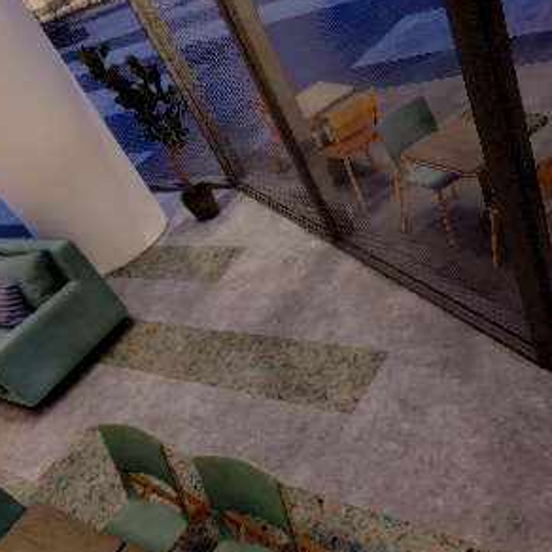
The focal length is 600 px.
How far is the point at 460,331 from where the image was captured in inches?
136

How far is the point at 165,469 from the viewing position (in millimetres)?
2595

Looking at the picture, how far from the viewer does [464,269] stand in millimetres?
3898

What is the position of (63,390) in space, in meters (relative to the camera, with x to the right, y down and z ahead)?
(-1.61, 0.92, 4.98)

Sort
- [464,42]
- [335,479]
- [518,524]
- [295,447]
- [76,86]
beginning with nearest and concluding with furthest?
[464,42] → [518,524] → [335,479] → [295,447] → [76,86]

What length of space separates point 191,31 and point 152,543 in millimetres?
18280

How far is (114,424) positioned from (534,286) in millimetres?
1981

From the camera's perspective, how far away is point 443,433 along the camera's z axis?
2.93 m

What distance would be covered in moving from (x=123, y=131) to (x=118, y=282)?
723cm

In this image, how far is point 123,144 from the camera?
11.8 m

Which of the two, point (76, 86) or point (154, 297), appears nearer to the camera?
point (154, 297)

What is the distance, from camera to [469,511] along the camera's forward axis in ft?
8.30

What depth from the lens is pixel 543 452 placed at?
2.58 m

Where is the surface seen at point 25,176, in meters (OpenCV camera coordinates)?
(-2.14, -0.84, 5.86)

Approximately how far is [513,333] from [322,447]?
4.03ft

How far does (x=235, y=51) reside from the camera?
1422cm

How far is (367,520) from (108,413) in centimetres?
233

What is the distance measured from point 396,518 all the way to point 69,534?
138 centimetres

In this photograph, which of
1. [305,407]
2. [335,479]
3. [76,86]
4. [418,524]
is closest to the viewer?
[418,524]

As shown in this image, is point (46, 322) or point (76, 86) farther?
point (76, 86)

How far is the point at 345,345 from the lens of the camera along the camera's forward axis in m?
3.85

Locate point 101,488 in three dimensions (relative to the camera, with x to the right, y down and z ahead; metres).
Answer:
(-1.04, 1.32, 3.83)

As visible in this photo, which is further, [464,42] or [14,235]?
[14,235]
